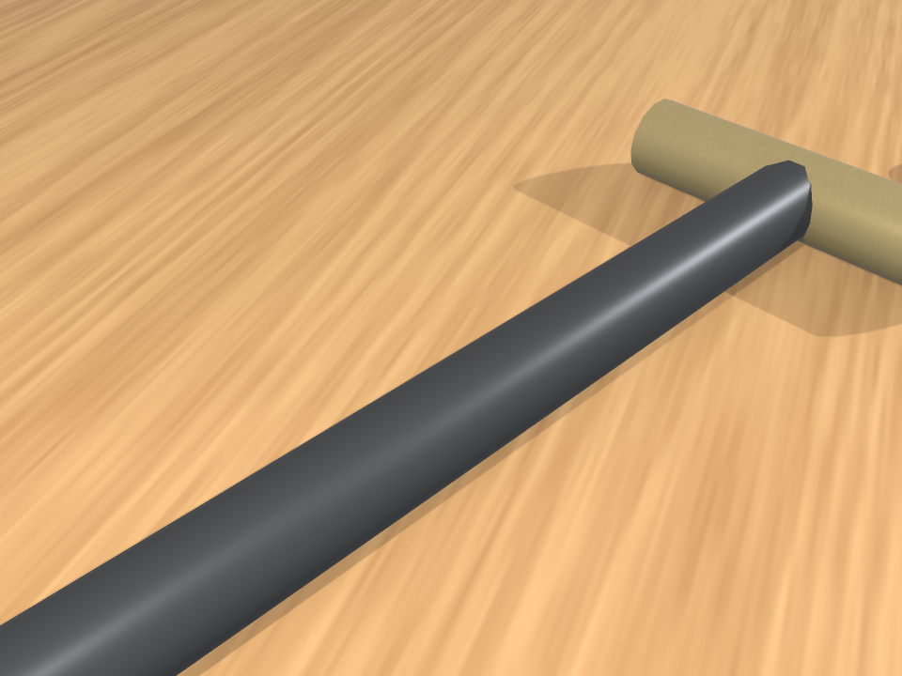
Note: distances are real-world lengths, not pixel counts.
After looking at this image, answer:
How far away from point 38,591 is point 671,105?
240 millimetres

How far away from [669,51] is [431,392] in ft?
0.924

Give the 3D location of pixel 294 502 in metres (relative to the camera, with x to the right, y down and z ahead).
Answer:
(-0.030, 0.032, 0.183)

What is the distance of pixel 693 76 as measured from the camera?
15.94 inches

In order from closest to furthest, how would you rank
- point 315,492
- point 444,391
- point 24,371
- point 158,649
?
point 158,649 < point 315,492 < point 444,391 < point 24,371

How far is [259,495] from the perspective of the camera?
0.183 m

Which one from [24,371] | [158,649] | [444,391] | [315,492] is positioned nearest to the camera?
[158,649]

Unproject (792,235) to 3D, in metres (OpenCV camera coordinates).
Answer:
(0.101, -0.030, 0.279)

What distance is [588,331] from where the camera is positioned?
0.748ft

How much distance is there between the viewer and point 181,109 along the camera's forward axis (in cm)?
38.2

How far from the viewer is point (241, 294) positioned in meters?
0.280

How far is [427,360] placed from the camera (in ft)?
0.838

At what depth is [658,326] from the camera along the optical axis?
24.4cm

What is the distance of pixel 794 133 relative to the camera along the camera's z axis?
14.22 inches

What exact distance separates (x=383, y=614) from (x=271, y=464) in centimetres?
3.8

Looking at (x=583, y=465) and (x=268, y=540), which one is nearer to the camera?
(x=268, y=540)

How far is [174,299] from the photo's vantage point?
0.913ft

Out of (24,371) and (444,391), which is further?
(24,371)

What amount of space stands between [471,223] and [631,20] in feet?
0.673

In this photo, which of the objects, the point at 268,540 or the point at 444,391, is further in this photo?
the point at 444,391

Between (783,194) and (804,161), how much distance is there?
19mm

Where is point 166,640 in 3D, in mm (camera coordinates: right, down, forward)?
(-50, 53, 166)

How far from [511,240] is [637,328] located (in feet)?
0.249
